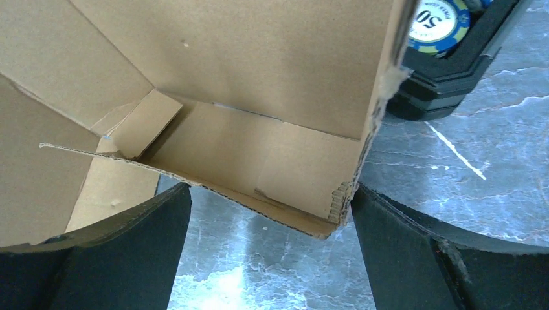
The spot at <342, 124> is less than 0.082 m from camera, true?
no
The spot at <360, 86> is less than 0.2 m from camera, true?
yes
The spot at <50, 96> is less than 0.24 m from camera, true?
yes
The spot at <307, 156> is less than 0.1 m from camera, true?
no
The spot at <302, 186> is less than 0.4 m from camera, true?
yes
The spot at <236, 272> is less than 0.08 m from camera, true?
no
